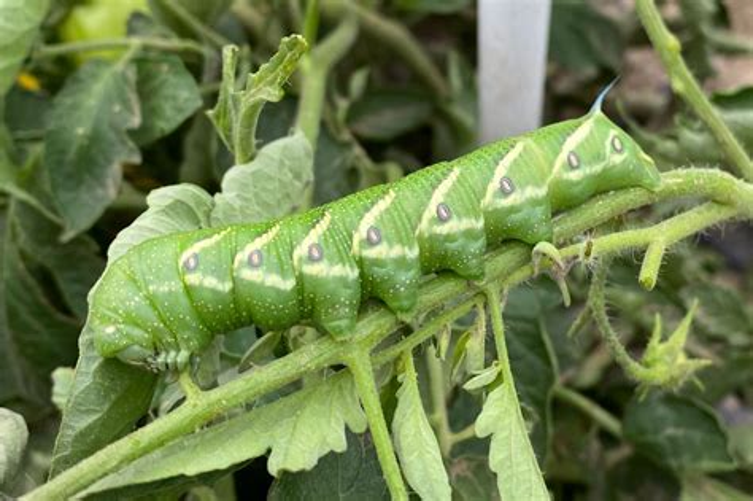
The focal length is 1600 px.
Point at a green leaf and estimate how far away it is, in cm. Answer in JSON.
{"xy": [256, 436], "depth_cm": 22.6}
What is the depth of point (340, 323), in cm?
22.7
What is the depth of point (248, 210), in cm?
25.2
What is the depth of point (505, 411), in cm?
22.7
